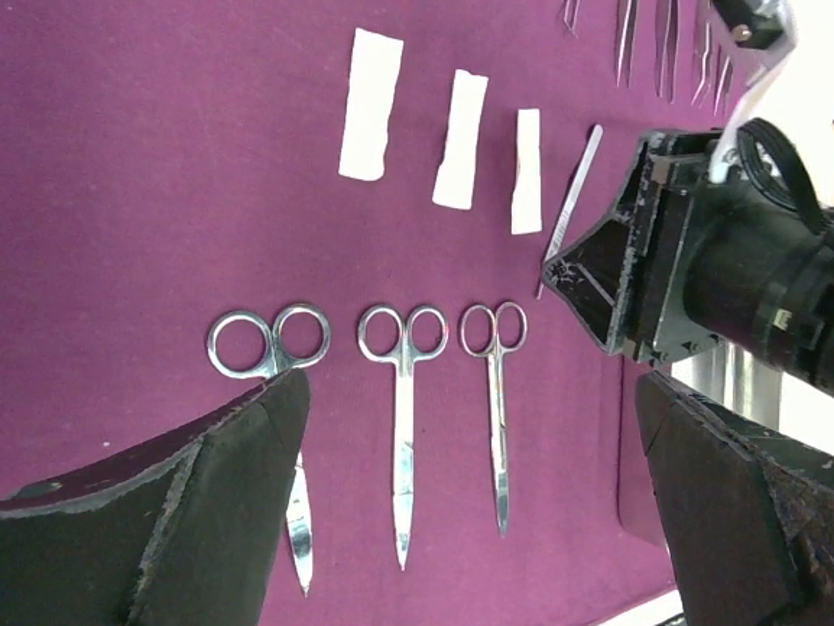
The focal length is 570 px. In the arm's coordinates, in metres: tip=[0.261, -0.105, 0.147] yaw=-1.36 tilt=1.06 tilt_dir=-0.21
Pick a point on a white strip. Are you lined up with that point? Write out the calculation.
White strip: pixel (377, 52)
Going straight down, the gripper lands at: (304, 366)
Error right in the image ≈ 0.030 m
Error up in the image ≈ 0.151 m
Image right, in the arm's axes = (cos(yaw), sin(yaw)) = (cos(-1.36), sin(-1.36)) = (0.209, -0.978)
Image up, in the arm's axes = (-sin(yaw), cos(yaw)) = (0.978, 0.209)
Move = error right × image right + error up × image up = 0.030 × (0.209, -0.978) + 0.151 × (0.978, 0.209) = (0.154, 0.002) m
Target = tip + move = (0.261, -0.105) + (0.154, 0.002) = (0.415, -0.103) m
Length of the move = √(0.154² + 0.002²) = 0.154 m
Lined up (within 0.02 m)? 0.154 ≥ 0.02, so no
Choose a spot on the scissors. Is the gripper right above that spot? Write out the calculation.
Scissors: pixel (406, 354)
Going straight down, the gripper lands at: (304, 366)
Error right in the image ≈ 0.053 m
Error up in the image ≈ 0.005 m
Image right, in the arm's axes = (cos(yaw), sin(yaw)) = (cos(-1.36), sin(-1.36)) = (0.209, -0.978)
Image up, in the arm's axes = (-sin(yaw), cos(yaw)) = (0.978, 0.209)
Move = error right × image right + error up × image up = 0.053 × (0.209, -0.978) + 0.005 × (0.978, 0.209) = (0.016, -0.051) m
Target = tip + move = (0.261, -0.105) + (0.016, -0.051) = (0.277, -0.156) m
Length of the move = √(0.016² + (-0.051)²) = 0.053 m
Lined up (within 0.02 m)? 0.053 ≥ 0.02, so no
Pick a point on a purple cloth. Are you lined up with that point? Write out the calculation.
Purple cloth: pixel (175, 197)
Going straight down, the gripper lands at: (304, 366)
Error right in the image ≈ -0.055 m
Error up in the image ≈ 0.069 m
Image right, in the arm's axes = (cos(yaw), sin(yaw)) = (cos(-1.36), sin(-1.36)) = (0.209, -0.978)
Image up, in the arm's axes = (-sin(yaw), cos(yaw)) = (0.978, 0.209)
Move = error right × image right + error up × image up = -0.055 × (0.209, -0.978) + 0.069 × (0.978, 0.209) = (0.056, 0.068) m
Target = tip + move = (0.261, -0.105) + (0.056, 0.068) = (0.317, -0.037) m
Length of the move = √(0.056² + 0.068²) = 0.088 m
Lined up (within 0.02 m)? 0.088 ≥ 0.02, so no
